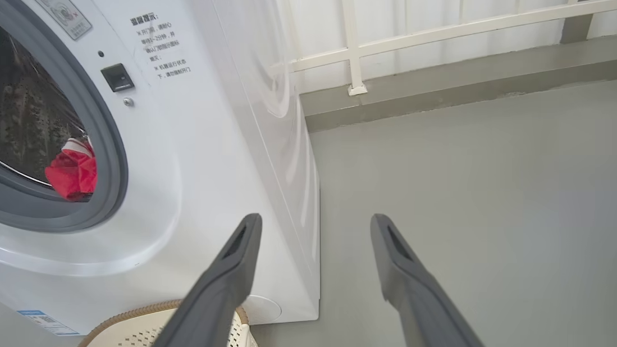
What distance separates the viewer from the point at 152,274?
394 mm

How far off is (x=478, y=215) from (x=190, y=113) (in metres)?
0.598

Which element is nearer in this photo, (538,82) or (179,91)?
(179,91)

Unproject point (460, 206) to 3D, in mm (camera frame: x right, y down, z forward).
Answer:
(342, 75, 622)

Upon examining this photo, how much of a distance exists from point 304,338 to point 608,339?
44.8 cm

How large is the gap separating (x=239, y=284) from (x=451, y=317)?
56 millimetres

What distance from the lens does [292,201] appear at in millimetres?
409

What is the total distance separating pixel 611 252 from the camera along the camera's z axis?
0.457 m

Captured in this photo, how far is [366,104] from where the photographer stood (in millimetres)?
985

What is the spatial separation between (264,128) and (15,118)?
20.29 inches

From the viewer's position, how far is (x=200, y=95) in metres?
0.232

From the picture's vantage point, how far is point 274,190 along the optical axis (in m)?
0.330

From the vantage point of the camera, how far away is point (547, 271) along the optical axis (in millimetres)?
462

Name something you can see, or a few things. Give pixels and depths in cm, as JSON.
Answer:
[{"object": "white railing", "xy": [453, 30], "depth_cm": 95.7}, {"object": "smooth grey floor", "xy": [510, 200], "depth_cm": 60.1}, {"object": "raised grey kerb", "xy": [481, 77], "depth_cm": 95.3}]

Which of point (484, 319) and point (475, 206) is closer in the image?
point (484, 319)

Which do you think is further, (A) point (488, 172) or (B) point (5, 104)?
(A) point (488, 172)

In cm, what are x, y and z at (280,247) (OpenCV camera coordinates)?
(-3.5, 9.4, 34.8)

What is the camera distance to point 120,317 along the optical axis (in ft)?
1.396
